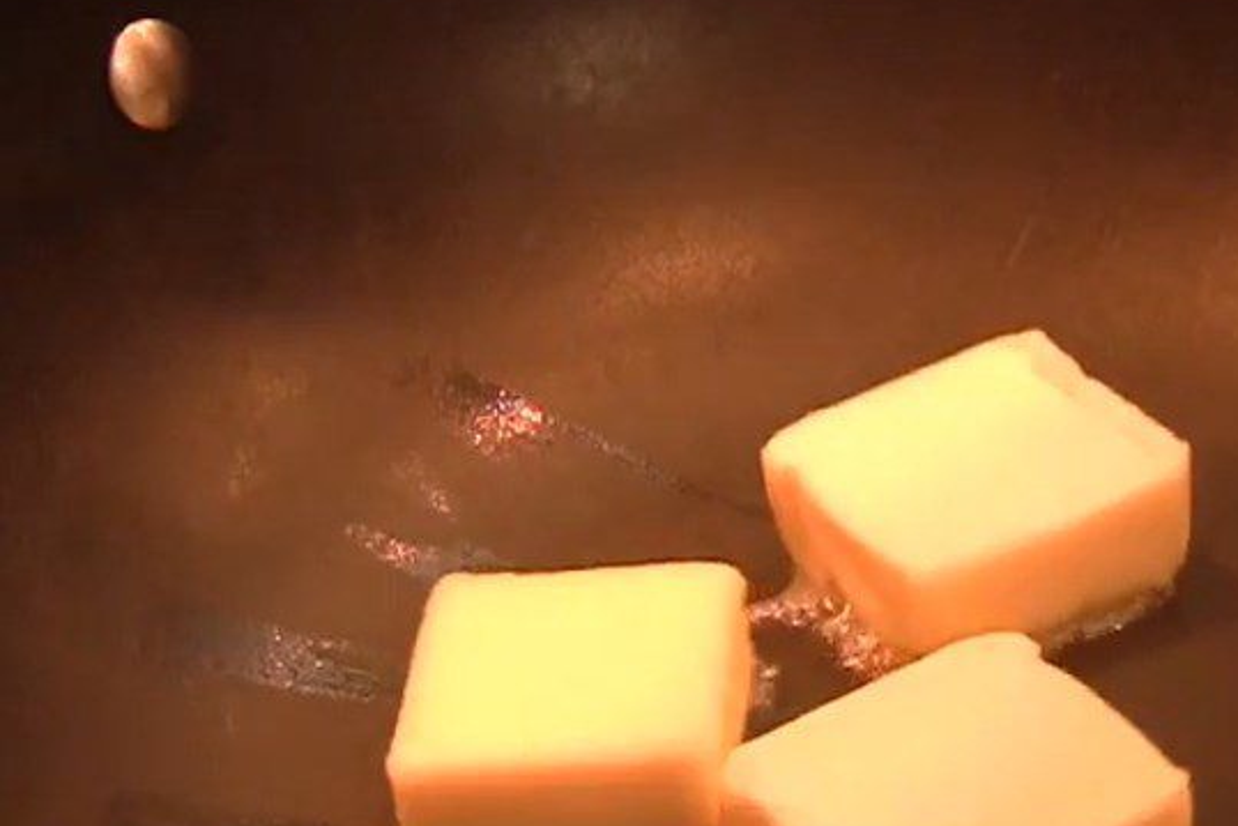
By my estimate, the pan rivet at (150, 74) is 426 millimeters from the camera.
The spot at pixel (201, 219) appears at a camera distance of 434 millimeters.
In this image, the depth of the spot at pixel (436, 37) is roughly 451 millimeters.
In this image, the depth of the spot at pixel (415, 187) is roughly 451 millimeters.
The spot at pixel (247, 633) is at a depth of 413 millimeters.
